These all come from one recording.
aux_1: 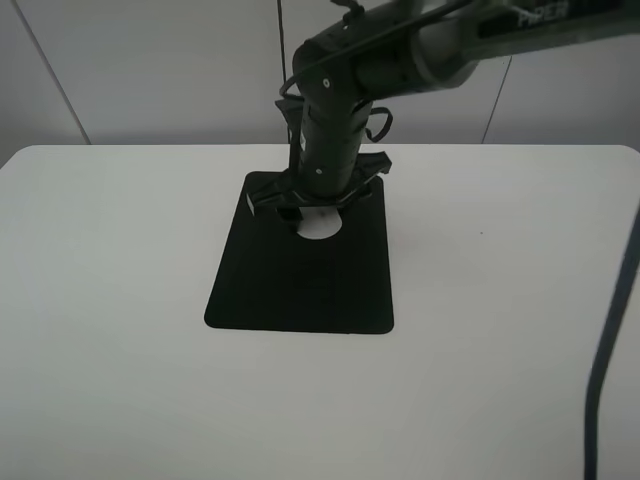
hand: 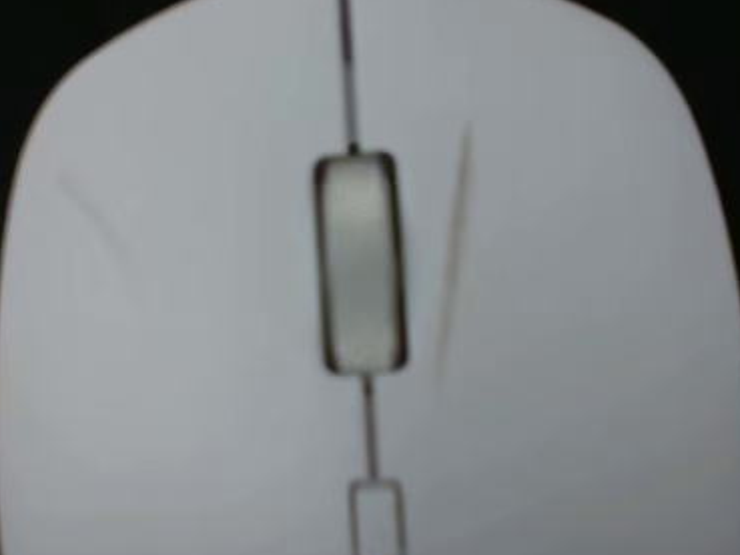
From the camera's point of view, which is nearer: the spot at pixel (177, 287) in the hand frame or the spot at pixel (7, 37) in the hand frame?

The spot at pixel (177, 287) in the hand frame

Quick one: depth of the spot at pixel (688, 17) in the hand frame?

Approx. 21.6 centimetres

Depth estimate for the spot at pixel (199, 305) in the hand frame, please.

Approx. 10.5 centimetres

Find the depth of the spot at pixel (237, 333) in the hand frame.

Approx. 10.5 centimetres

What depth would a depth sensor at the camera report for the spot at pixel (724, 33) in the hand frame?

Approx. 21.6 centimetres

